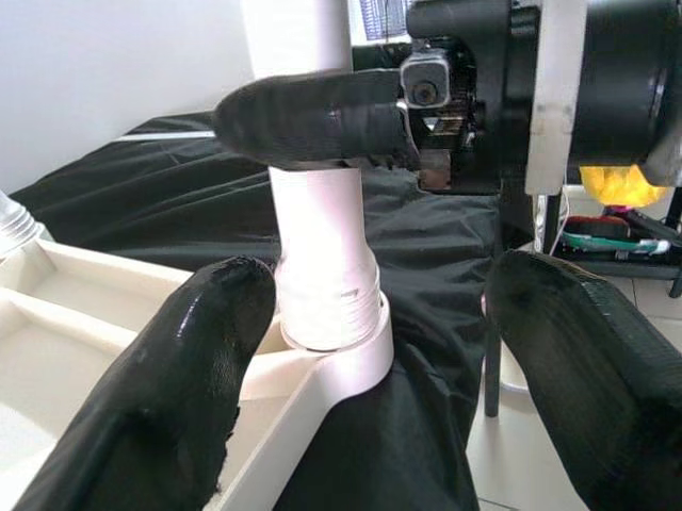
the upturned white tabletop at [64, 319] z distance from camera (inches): 10.3
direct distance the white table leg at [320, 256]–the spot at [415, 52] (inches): 4.0
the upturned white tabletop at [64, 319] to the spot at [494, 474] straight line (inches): 29.4
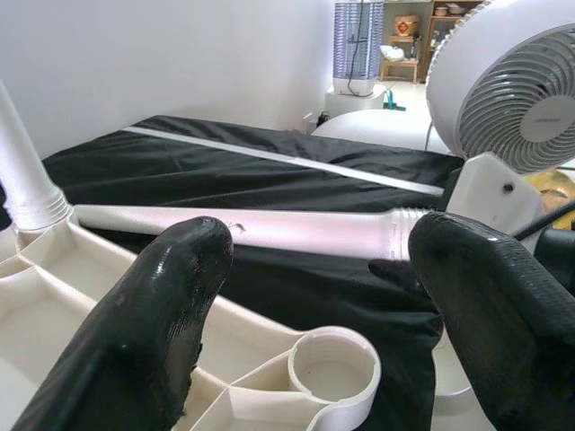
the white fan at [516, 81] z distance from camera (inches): 20.8
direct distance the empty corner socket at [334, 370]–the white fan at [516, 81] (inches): 20.4
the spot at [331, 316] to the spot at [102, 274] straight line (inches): 7.6
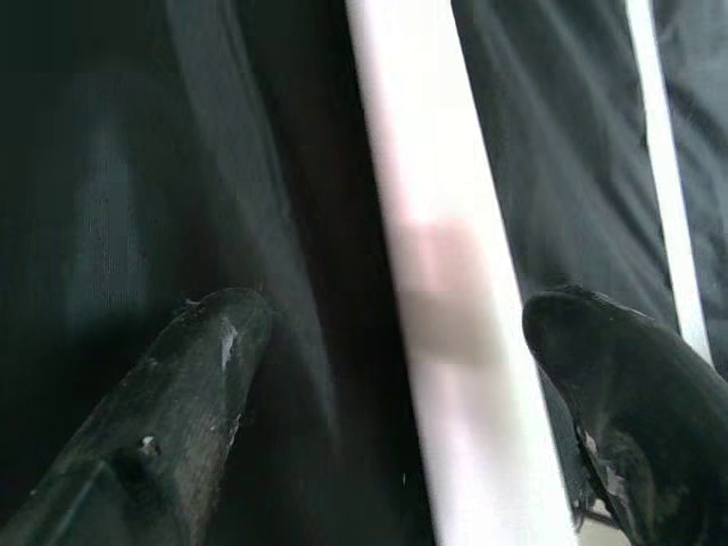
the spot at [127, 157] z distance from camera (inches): 4.6
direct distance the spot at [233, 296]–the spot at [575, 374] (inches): 2.5
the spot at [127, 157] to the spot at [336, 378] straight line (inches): 3.1
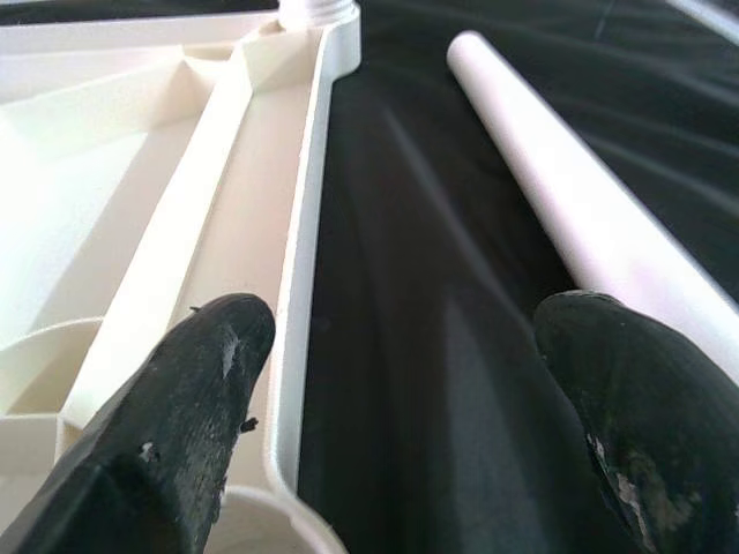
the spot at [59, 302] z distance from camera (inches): 7.0
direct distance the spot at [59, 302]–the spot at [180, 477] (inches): 5.9
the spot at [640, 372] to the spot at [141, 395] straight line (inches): 2.8
